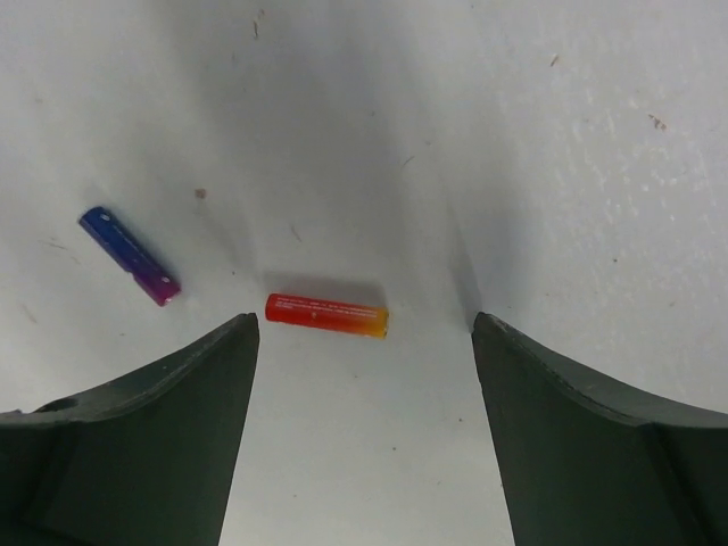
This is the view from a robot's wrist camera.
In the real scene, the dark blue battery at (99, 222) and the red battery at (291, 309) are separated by 7.8 centimeters, point to point.
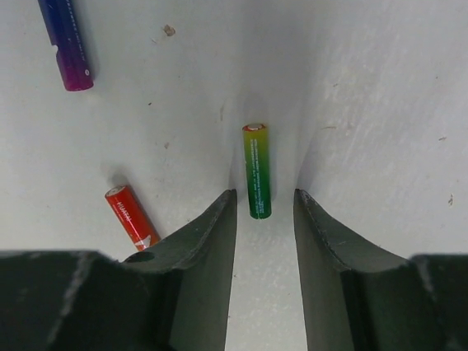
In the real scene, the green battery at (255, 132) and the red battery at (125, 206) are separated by 7.0 centimeters, point to point.
